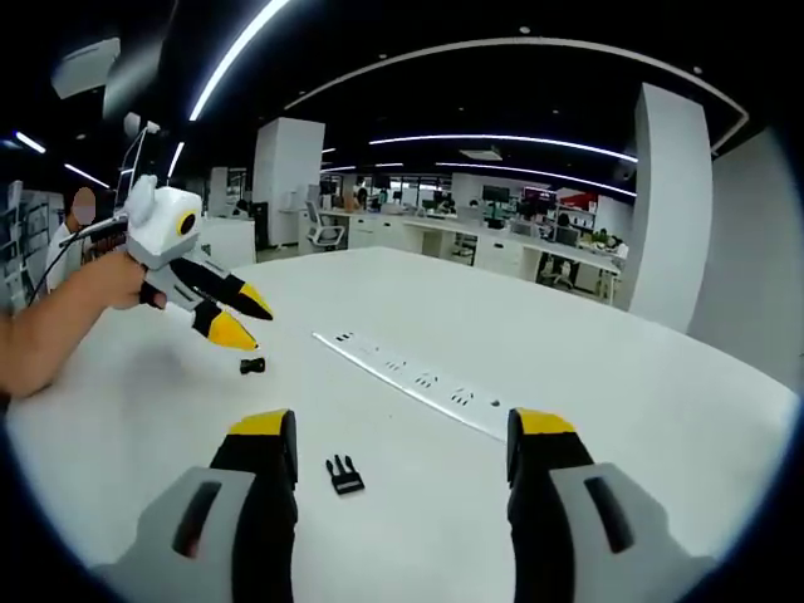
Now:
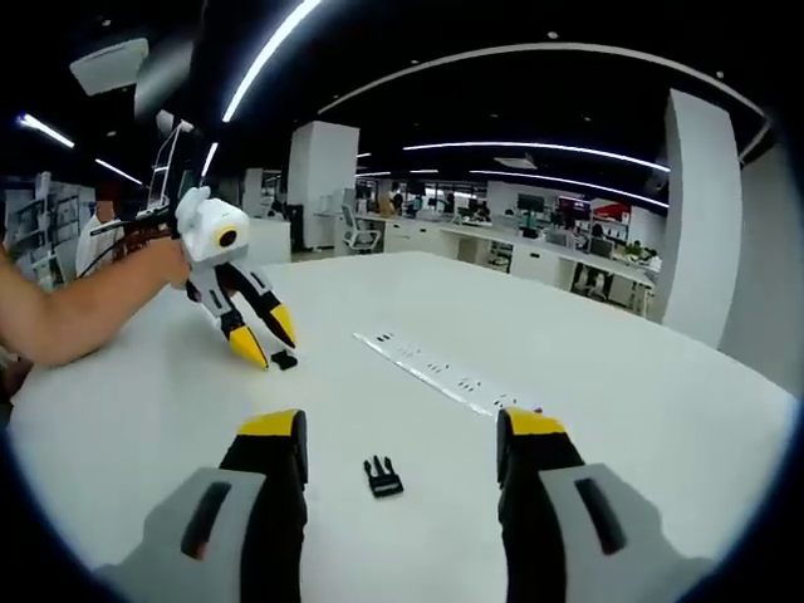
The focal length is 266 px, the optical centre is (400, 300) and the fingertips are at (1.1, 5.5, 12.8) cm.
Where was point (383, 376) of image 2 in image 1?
[344, 376]
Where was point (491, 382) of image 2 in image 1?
[450, 377]
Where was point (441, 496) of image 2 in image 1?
[404, 493]
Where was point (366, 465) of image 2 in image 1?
[328, 464]
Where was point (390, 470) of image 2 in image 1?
[351, 468]
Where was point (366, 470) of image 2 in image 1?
[328, 469]
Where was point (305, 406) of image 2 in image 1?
[291, 407]
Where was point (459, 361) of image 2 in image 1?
[420, 357]
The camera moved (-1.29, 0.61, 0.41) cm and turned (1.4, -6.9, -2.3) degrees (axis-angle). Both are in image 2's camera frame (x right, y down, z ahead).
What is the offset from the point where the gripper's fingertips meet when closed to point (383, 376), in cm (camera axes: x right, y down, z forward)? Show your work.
Match in image 1: (344, 376)
Lens distortion: too large to triangulate
Estimated depth ≈ 27.1 cm
Right of the camera ≈ -1.8 cm
Down from the camera ≈ 7.9 cm
Offset = (right, down, depth) - fingertips = (-1.8, 7.9, 27.1) - (1.1, 5.5, 12.8) = (-2.9, 2.4, 14.3) cm
Between the fingers? no
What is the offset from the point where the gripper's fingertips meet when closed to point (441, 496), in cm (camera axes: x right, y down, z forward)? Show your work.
Match in image 1: (404, 493)
Lens distortion: too large to triangulate
Estimated depth ≈ 14.7 cm
Right of the camera ≈ 2.8 cm
Down from the camera ≈ 13.7 cm
Offset = (right, down, depth) - fingertips = (2.8, 13.7, 14.7) - (1.1, 5.5, 12.8) = (1.7, 8.2, 1.9) cm
Between the fingers? no
